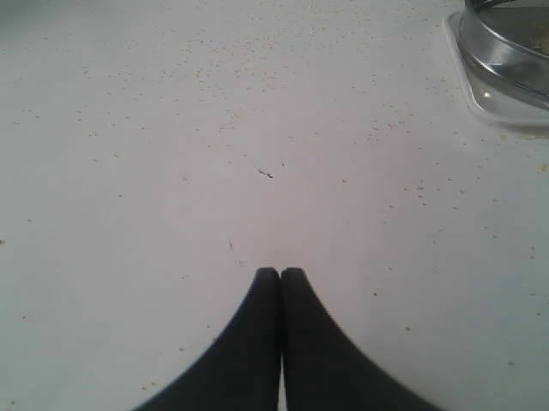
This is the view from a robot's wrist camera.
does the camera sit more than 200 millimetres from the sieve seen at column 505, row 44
Yes

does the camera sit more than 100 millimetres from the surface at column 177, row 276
Yes

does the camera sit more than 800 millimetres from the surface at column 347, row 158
No

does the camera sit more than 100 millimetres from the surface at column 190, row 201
Yes

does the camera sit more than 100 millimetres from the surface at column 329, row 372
No

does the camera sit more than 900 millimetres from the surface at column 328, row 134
No

